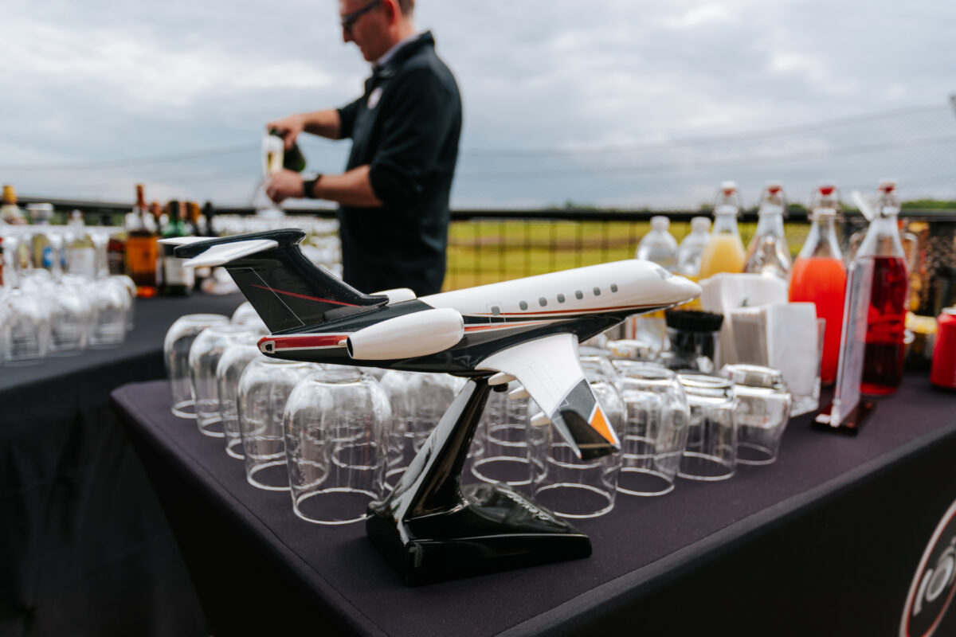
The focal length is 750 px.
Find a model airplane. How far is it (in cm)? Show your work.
Position in the image: (448, 321)
Edge pixels: (164, 240), (692, 298)
Size in pixels = √((692 − 164)² + (298 − 240)²) = 531 px
Actual size ≈ 39.2 cm
Depth = focal length × actual size ÷ size in pixels = 750 × 39.2 ÷ 531 = 55.4 cm
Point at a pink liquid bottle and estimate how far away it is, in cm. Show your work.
Position in the image: (884, 296)
Edge pixels: (883, 393), (886, 180)
Size in pixels = √((886 − 883)² + (393 − 180)²) = 213 px
Actual size ≈ 28.9 cm
Depth = focal length × actual size ÷ size in pixels = 750 × 28.9 ÷ 213 = 101.8 cm
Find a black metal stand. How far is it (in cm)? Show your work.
Position in the image: (463, 513)
Edge pixels: (400, 482), (587, 556)
Size in pixels = √((587 − 400)² + (556 − 482)²) = 201 px
Actual size ≈ 15.6 cm
Depth = focal length × actual size ÷ size in pixels = 750 × 15.6 ÷ 201 = 58.2 cm
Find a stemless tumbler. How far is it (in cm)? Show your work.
Position in the image: (336, 445)
Edge pixels: (331, 523), (340, 369)
Size in pixels = √((340 − 331)² + (523 − 369)²) = 154 px
Actual size ≈ 13.4 cm
Depth = focal length × actual size ÷ size in pixels = 750 × 13.4 ÷ 154 = 65.3 cm
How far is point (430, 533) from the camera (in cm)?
55.9
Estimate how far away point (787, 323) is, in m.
0.887
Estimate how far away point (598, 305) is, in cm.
58.3
